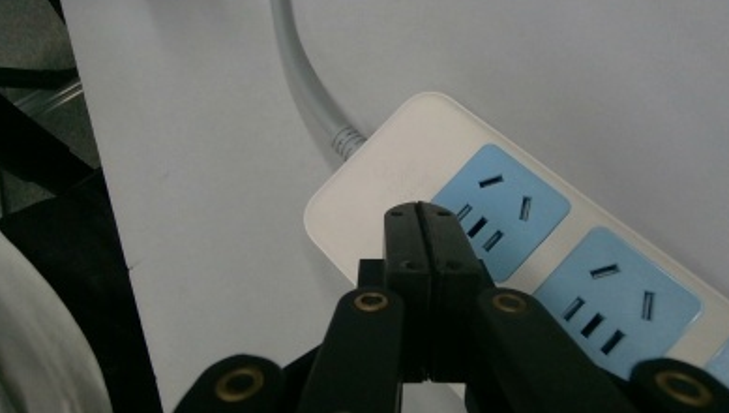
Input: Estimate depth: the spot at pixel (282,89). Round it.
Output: approximately 20 cm
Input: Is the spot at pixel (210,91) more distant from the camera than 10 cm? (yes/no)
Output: yes
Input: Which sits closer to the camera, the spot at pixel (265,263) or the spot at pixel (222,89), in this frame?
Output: the spot at pixel (265,263)
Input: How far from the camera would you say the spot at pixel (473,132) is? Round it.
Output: approximately 14 cm
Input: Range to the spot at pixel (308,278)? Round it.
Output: approximately 17 cm
